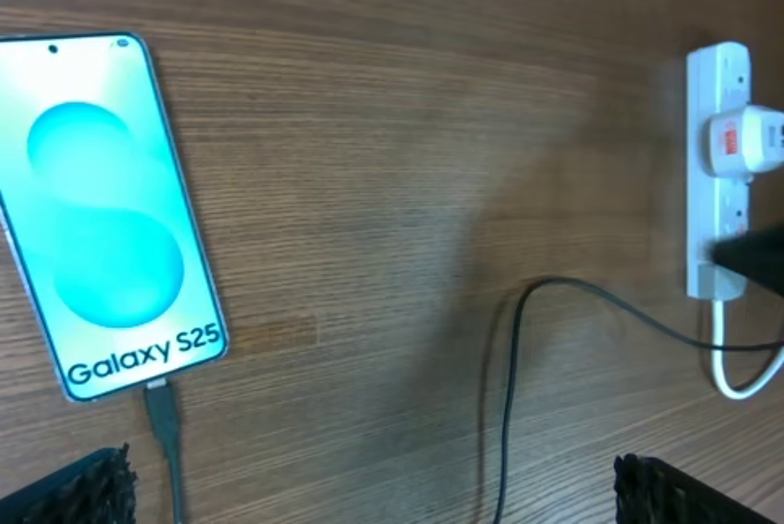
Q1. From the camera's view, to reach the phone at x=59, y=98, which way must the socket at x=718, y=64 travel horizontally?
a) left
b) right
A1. a

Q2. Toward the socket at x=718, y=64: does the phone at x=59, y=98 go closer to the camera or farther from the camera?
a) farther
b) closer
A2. a

